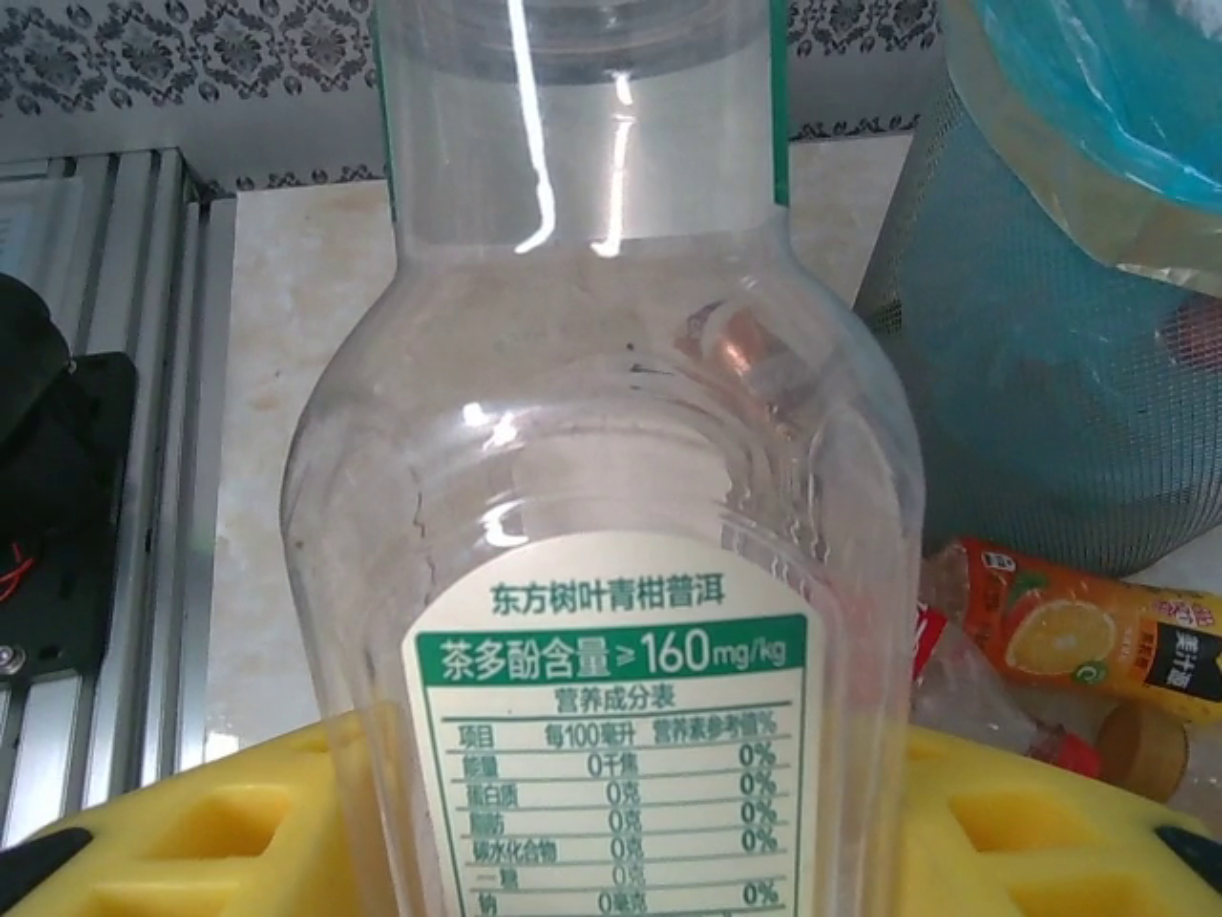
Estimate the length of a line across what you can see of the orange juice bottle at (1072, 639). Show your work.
True span ≈ 5.1 cm
Edge pixels: (1062, 685), (1088, 575)
Apparent span = sqrt((1088 - 1062)^2 + (685 - 575)^2) = 113 px
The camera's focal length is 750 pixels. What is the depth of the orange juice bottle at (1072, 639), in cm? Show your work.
Depth = focal length * true span / apparent span = 750 * 5.1 / 113 = 33.8 cm
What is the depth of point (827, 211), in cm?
57.7
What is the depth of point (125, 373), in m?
0.44
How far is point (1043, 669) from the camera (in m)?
0.34
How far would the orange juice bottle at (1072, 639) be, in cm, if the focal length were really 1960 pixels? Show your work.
Depth = focal length * true span / apparent span = 1960 * 5.1 / 113 = 88.5 cm
